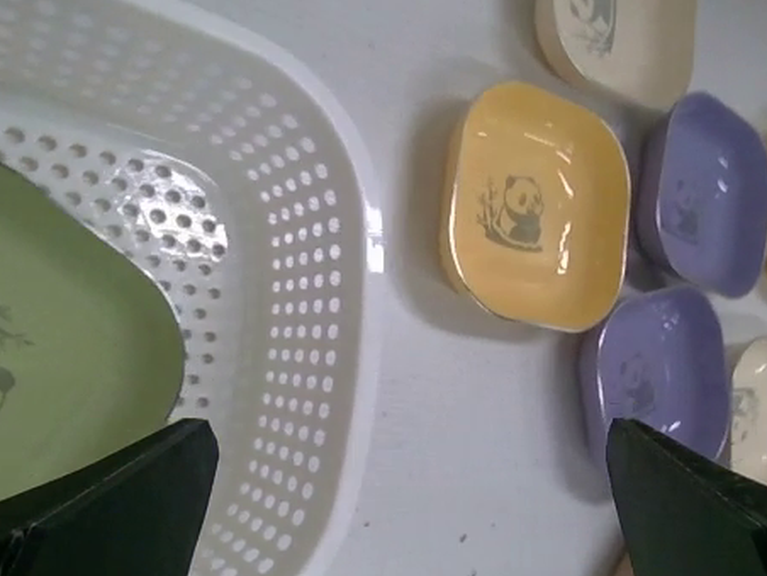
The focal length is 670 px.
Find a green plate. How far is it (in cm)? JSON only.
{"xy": [34, 349], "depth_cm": 27.8}
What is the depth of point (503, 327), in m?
0.429
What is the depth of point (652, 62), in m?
0.492
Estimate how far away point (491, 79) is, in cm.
41.9
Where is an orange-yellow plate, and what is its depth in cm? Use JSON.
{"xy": [537, 187], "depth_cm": 44.0}
